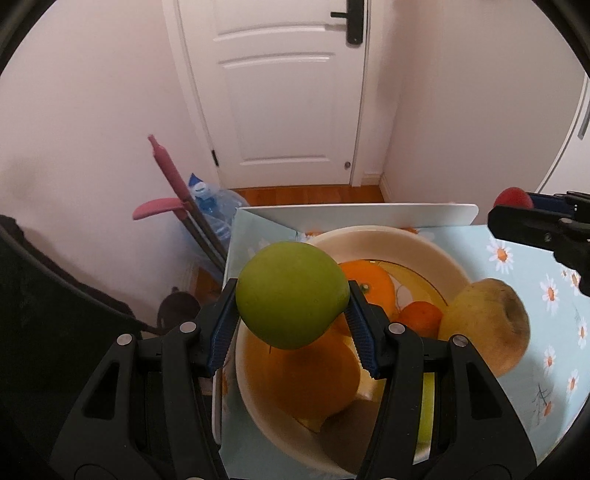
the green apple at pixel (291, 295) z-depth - 81 mm
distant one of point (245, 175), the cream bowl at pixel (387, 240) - Point (245, 175)
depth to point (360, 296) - 96 mm
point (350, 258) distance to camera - 195 mm
